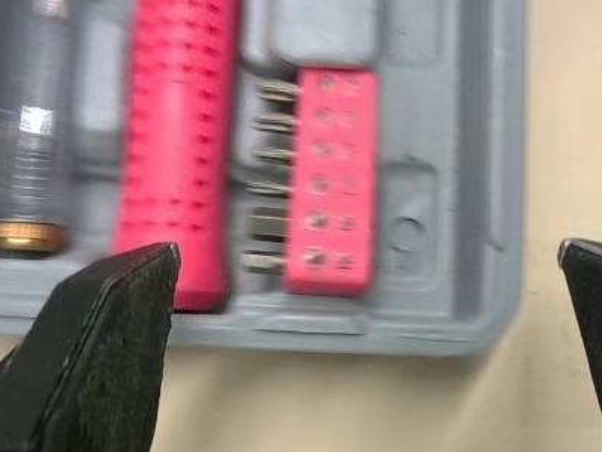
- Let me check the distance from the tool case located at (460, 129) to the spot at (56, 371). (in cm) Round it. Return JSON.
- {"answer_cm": 10}
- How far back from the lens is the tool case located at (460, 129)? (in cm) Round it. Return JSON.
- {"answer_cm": 13}
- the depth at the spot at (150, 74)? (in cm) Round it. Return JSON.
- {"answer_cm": 12}
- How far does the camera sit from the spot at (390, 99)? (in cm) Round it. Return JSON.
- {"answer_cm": 14}
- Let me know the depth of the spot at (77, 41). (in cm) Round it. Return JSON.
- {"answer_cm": 13}
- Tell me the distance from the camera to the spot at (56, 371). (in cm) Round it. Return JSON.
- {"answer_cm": 6}
